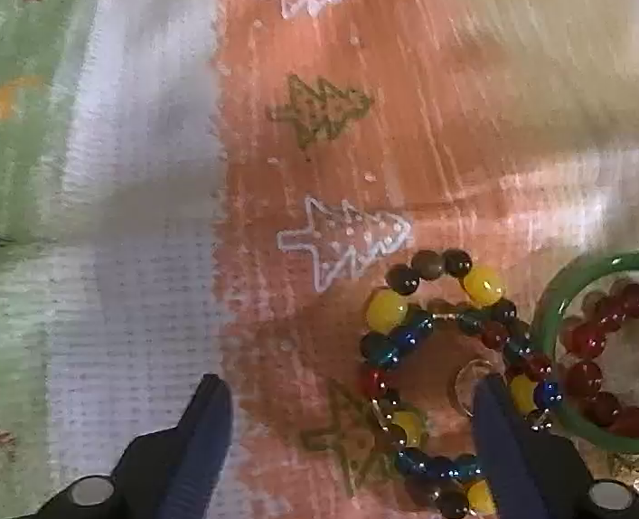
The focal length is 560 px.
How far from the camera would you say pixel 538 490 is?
7.7 centimetres

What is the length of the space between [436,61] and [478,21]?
0.034 metres

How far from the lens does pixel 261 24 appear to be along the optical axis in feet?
0.759

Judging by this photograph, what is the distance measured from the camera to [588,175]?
0.624ft

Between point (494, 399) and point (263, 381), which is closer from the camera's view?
point (494, 399)

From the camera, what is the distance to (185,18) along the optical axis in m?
0.234

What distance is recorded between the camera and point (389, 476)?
0.539 ft

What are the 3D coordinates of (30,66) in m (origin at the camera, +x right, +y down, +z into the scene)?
(-0.138, -0.090, 0.226)

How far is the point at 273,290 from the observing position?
0.596ft

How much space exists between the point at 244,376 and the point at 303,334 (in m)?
0.023

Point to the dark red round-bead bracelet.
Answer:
[622, 371]

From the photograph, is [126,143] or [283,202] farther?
[126,143]

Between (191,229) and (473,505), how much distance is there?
0.128m

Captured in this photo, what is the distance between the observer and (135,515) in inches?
2.96

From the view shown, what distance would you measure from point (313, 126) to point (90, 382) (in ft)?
0.413

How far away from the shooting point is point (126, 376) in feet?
0.565

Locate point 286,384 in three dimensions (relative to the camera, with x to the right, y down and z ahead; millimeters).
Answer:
(-11, 40, 174)

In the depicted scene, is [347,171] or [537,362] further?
[347,171]
